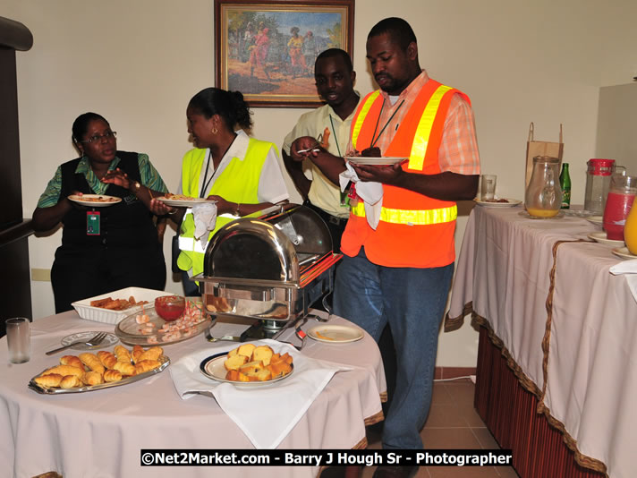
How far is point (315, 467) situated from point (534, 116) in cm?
327

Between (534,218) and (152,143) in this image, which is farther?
(152,143)

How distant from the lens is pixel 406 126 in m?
2.68

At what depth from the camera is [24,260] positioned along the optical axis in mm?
4108

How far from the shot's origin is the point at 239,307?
2.00 m

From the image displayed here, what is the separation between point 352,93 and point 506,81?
115 centimetres

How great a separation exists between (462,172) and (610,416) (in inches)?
41.6

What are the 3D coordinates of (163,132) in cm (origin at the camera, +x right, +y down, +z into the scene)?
(-103, -71, 416)

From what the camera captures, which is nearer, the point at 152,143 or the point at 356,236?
the point at 356,236

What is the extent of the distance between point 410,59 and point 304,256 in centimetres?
99

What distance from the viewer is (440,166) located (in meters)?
2.65

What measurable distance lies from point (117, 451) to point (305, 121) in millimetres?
2715

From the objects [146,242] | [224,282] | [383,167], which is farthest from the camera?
[146,242]

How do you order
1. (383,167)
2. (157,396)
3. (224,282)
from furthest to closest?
(383,167) → (224,282) → (157,396)

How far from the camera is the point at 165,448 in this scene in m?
1.54

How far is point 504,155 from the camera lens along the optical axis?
14.0ft

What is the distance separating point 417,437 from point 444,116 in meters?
1.39

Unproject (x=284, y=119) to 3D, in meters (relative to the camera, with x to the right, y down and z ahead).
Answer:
(-0.23, -0.79, 4.17)

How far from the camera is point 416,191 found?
254 centimetres

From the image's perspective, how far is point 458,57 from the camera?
13.6 ft

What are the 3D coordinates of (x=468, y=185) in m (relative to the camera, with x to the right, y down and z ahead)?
(0.61, -0.22, 2.58)

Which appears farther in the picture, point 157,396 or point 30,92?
point 30,92

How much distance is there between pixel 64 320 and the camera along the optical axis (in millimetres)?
2334
